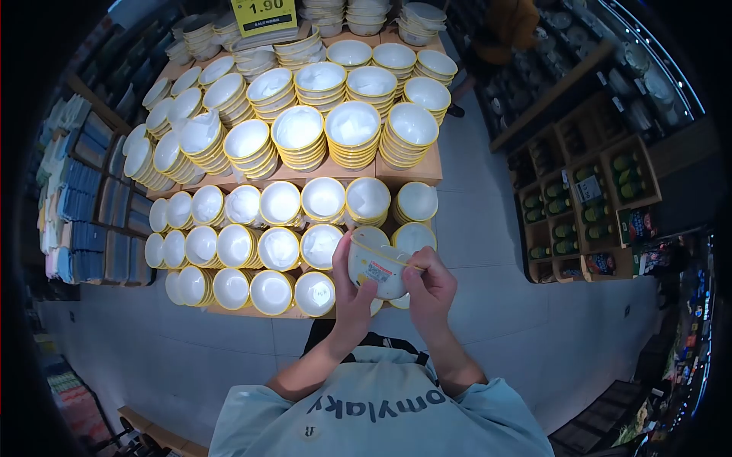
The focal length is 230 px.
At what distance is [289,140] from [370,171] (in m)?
0.24

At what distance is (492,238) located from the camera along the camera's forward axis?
1.88 metres

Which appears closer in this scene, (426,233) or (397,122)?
(397,122)

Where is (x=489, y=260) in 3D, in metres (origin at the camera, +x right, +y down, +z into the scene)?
(1.024, 0.153, 1.963)

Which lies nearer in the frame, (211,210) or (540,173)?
(211,210)

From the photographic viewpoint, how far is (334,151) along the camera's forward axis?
524mm

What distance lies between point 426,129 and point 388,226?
1.035 ft

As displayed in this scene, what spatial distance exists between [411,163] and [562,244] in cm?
152.5

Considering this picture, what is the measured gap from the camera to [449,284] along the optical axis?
0.938 feet

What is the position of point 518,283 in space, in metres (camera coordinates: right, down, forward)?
(1.298, 0.364, 1.834)

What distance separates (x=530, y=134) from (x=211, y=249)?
7.497ft

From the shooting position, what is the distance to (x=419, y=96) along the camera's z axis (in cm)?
51.3

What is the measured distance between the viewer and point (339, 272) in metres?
0.32

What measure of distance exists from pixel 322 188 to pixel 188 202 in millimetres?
435

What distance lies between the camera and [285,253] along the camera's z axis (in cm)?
64.2

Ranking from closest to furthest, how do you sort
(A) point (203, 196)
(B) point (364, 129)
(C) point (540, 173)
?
(B) point (364, 129), (A) point (203, 196), (C) point (540, 173)

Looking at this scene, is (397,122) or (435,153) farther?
(435,153)

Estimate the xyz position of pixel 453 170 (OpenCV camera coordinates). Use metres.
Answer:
(0.667, -0.642, 1.905)

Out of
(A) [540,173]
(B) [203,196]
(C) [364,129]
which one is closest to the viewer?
(C) [364,129]

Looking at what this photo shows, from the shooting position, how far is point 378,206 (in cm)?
64.7

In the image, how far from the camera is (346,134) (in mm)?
475

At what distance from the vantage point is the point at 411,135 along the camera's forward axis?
1.700 ft

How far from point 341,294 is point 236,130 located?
483 millimetres
